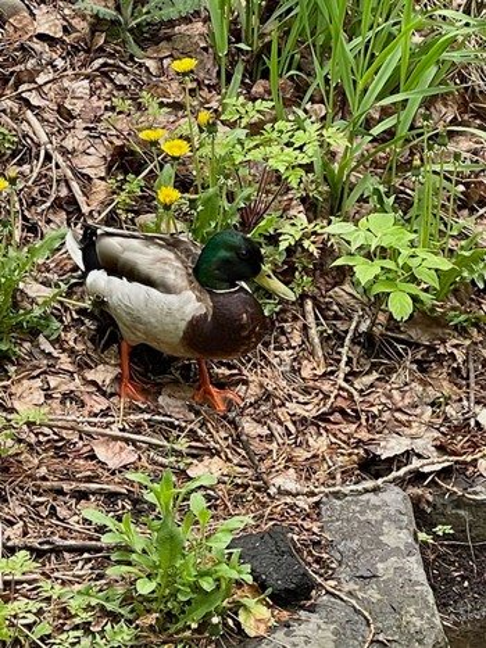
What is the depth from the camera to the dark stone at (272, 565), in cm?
287.5
